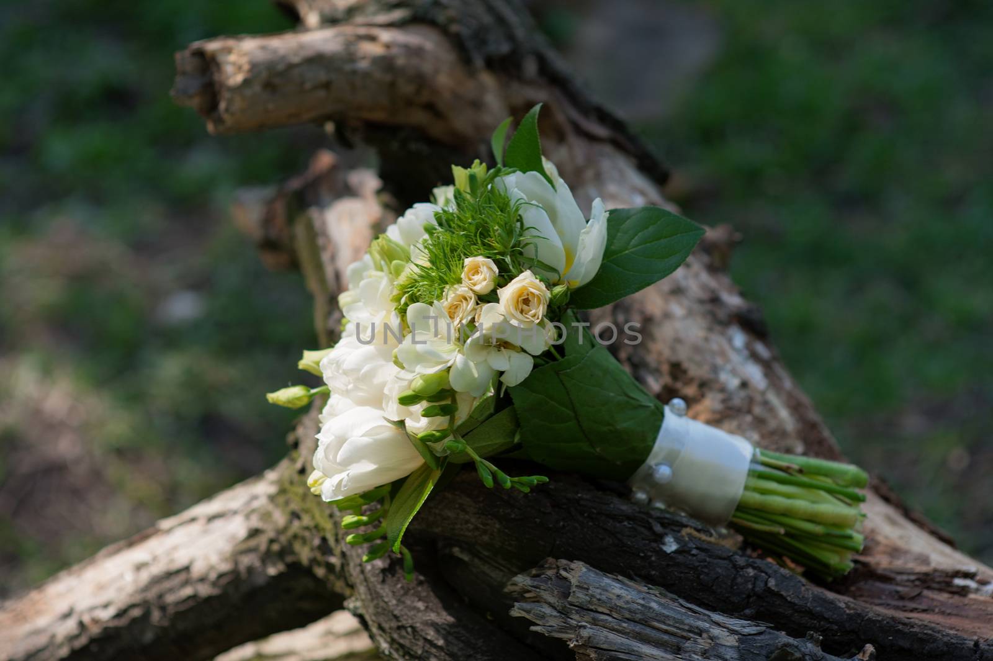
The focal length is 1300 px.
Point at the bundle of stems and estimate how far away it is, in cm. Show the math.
Location: (804, 510)
Opposite edges: (747, 478), (862, 544)
Size in the image = sqrt((862 - 747)**2 + (544 - 478)**2) = 133 px
Actual size ~ 7.1 cm
Depth = focal length * actual size / size in the image = 1300 * 7.1 / 133 = 69.4 cm
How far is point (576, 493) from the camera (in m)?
0.67
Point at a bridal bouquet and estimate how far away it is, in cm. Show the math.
Location: (536, 370)
Opposite edges: (347, 291), (859, 509)
Size in the image = sqrt((859 - 347)**2 + (509 - 291)**2) = 556 px
Actual size ~ 27.0 cm
Depth = focal length * actual size / size in the image = 1300 * 27.0 / 556 = 63.1 cm
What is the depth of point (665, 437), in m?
0.68
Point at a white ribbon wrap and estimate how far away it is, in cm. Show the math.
Location: (694, 468)
Opposite edges: (648, 455), (744, 483)
Size in the image = sqrt((744 - 648)**2 + (483 - 455)**2) = 100 px
Actual size ~ 5.3 cm
Depth = focal length * actual size / size in the image = 1300 * 5.3 / 100 = 68.9 cm
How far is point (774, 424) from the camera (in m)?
0.80
